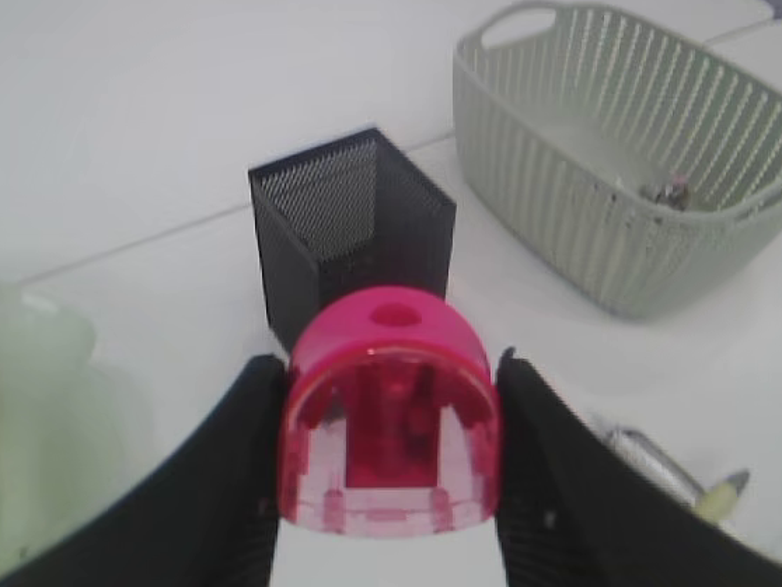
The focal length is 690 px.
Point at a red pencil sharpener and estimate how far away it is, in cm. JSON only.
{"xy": [391, 429], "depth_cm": 10.6}
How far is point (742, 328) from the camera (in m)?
0.40
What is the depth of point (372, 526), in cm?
11.0
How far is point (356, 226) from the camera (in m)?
0.38
